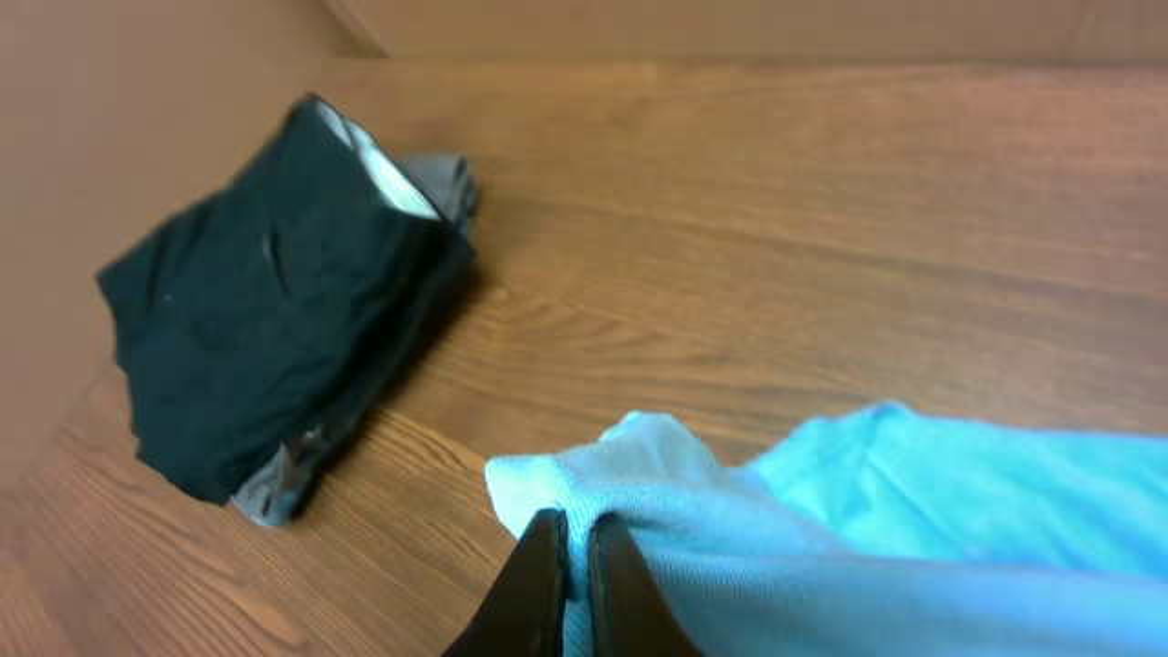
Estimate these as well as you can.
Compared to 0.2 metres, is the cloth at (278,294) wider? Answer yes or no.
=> Yes.
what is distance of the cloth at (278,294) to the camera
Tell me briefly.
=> The camera is separated from the cloth at (278,294) by 0.419 metres.
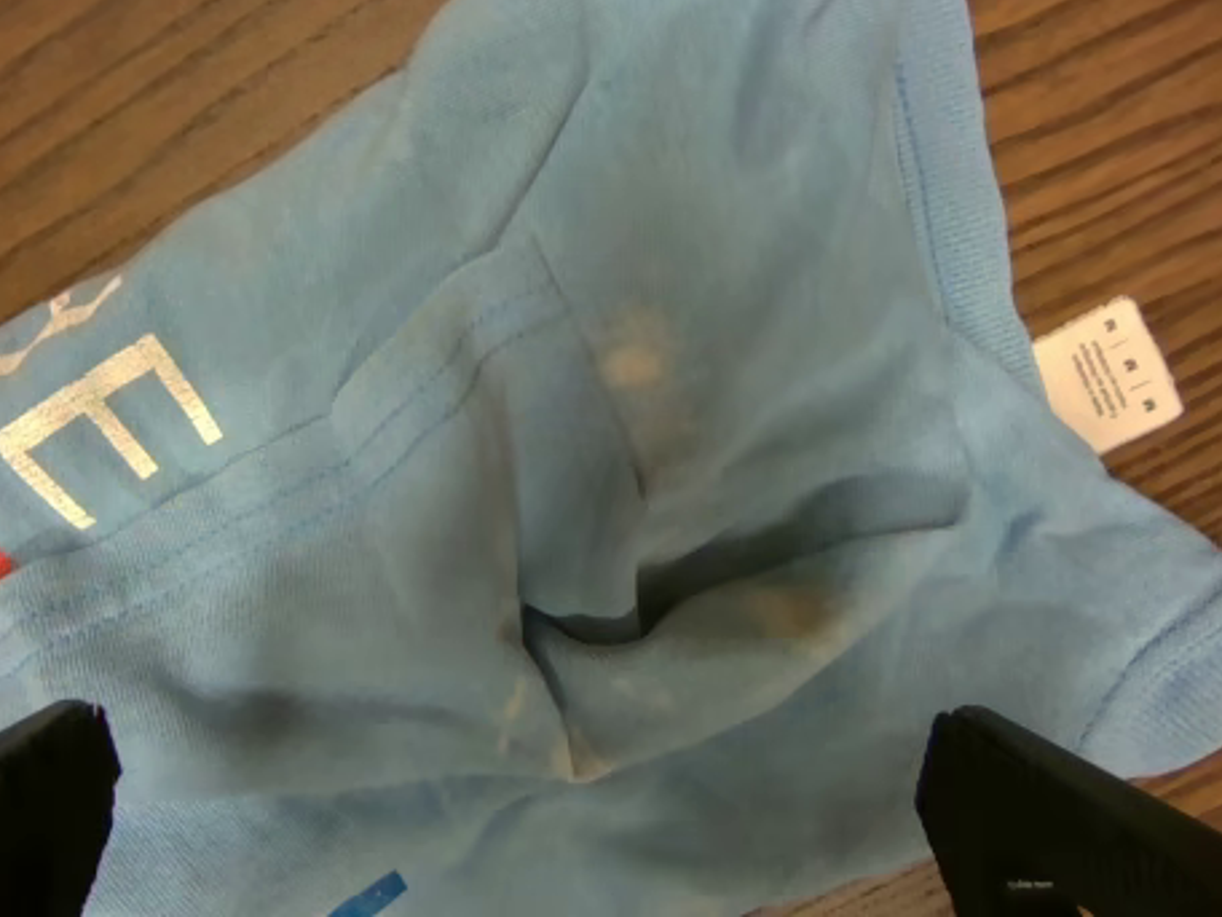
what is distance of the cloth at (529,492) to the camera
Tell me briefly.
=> The camera is separated from the cloth at (529,492) by 0.156 metres.
